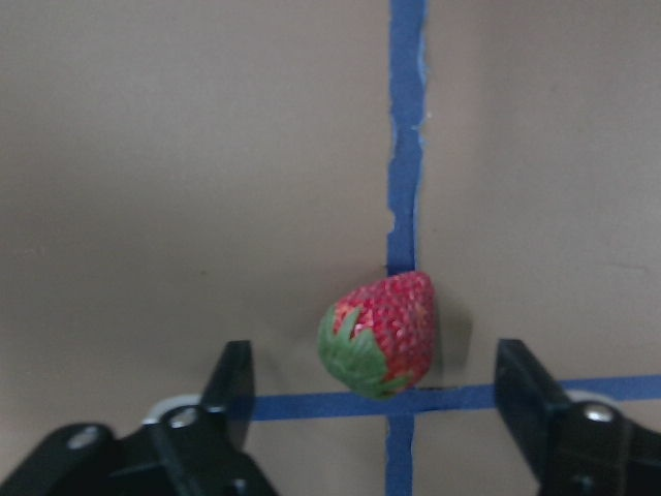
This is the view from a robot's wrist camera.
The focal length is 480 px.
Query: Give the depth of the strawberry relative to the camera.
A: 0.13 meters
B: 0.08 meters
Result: A
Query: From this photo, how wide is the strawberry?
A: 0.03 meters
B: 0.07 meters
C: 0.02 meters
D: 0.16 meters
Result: A
